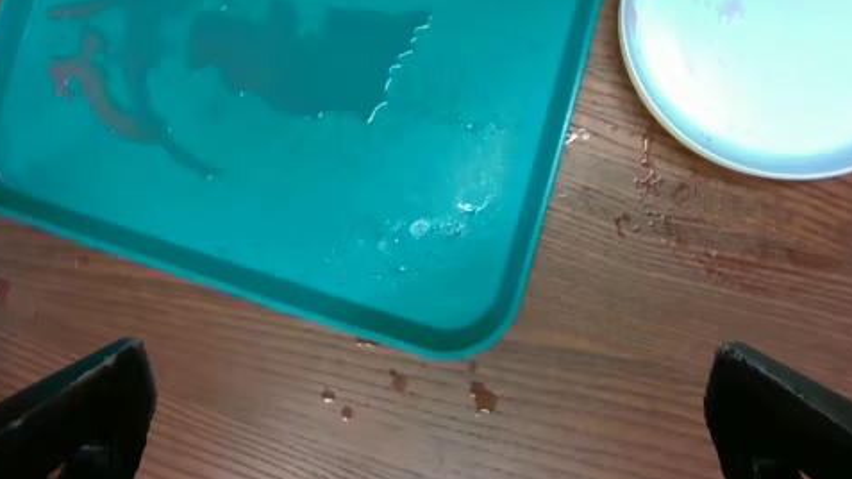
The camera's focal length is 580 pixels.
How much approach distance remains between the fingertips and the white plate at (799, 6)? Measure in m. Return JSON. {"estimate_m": 0.280}
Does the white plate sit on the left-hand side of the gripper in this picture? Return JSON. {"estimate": false}
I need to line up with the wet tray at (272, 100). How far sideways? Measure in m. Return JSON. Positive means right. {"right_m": -0.107}
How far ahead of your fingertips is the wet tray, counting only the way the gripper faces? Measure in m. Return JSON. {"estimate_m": 0.301}
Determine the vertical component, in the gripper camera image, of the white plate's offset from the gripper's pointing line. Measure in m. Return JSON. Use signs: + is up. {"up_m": 0.011}
